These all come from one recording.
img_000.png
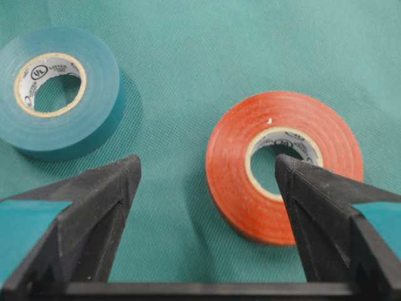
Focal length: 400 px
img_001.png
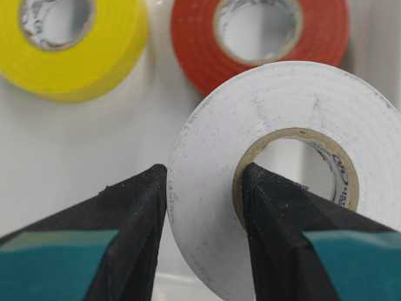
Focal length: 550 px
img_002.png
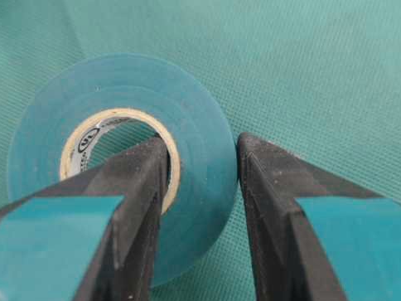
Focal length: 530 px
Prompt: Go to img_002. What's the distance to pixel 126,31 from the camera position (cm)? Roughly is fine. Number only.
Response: 20

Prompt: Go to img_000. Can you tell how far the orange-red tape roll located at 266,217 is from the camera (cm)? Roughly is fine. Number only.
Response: 18

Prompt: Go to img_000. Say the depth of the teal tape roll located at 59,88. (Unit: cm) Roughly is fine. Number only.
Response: 22

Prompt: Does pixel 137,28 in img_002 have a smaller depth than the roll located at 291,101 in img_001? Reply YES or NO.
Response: NO

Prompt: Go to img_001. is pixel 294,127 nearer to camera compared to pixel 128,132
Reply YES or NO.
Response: YES

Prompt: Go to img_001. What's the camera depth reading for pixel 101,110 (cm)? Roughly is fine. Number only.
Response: 26

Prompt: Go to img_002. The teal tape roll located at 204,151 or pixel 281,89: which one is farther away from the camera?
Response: pixel 281,89

